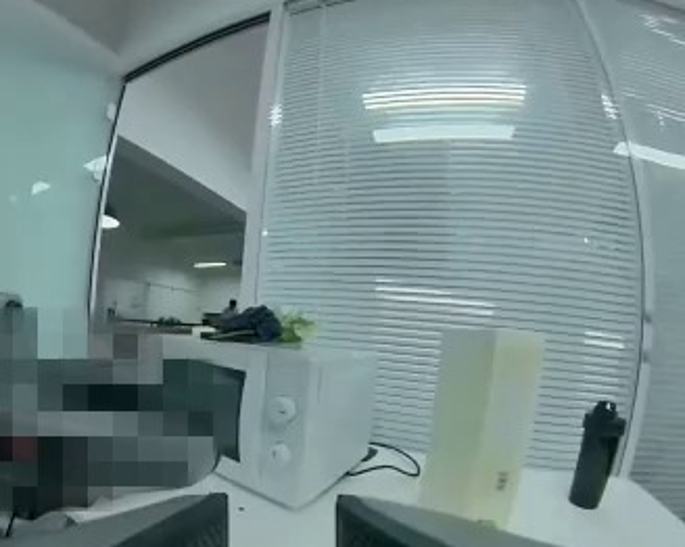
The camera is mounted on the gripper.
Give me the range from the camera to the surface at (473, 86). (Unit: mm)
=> Roughly 940 millimeters.
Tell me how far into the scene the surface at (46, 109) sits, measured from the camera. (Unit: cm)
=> It's roughly 100.9 centimeters from the lens.
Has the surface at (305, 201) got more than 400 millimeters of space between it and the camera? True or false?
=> True
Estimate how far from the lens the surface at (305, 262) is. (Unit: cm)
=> It's about 94.9 centimeters away.
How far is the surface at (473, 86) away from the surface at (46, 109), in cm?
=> My estimate is 166.2 centimeters.
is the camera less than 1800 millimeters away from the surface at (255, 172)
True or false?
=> True
